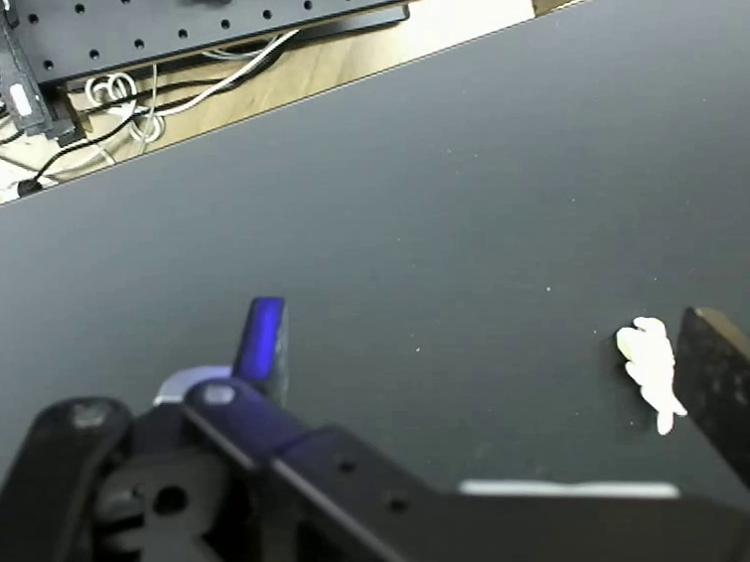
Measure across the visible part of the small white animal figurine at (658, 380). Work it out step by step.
Actual span ~ 9.5 cm
Endpoints: (633, 319), (674, 419)
Span in pixels = sqrt((674 - 633)**2 + (419 - 319)**2) = 108 px
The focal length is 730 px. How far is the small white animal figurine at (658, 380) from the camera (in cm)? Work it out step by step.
Distance from the camera = focal length * actual span / span in pixels = 730 * 9.5 / 108 = 64.2 cm
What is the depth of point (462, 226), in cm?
57.3
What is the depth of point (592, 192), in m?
0.597
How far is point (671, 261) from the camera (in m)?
0.626
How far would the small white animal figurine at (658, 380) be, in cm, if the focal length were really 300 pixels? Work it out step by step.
Distance from the camera = focal length * actual span / span in pixels = 300 * 9.5 / 108 = 26.4 cm
